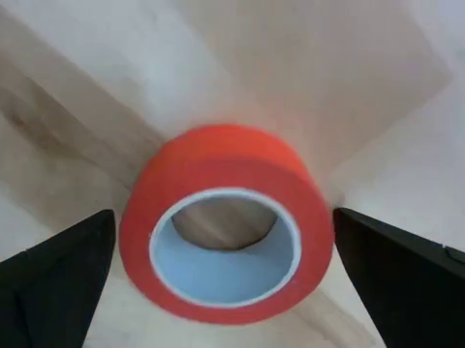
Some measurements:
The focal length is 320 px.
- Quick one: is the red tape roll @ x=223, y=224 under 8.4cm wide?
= yes
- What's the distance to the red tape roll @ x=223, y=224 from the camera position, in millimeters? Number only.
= 119
